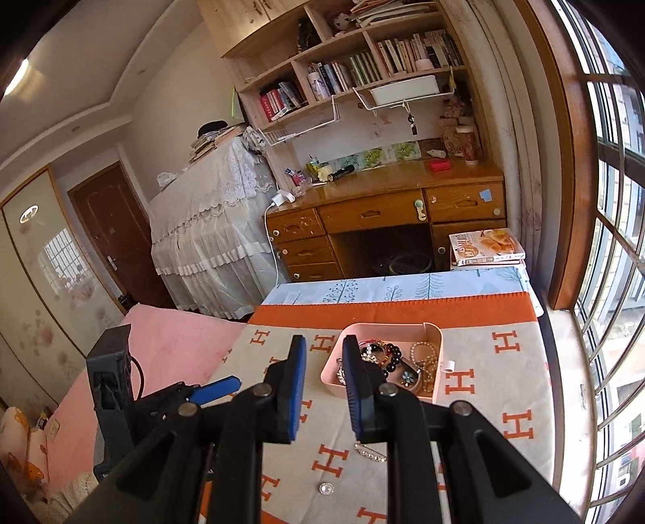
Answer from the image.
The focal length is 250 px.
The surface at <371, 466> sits 255 millimeters from the camera.
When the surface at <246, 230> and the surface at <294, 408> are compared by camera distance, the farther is the surface at <246, 230>.
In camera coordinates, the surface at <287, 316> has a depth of 600 millimeters.
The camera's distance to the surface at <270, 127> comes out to 1199 millimeters.
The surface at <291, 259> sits 1395 millimeters from the camera.
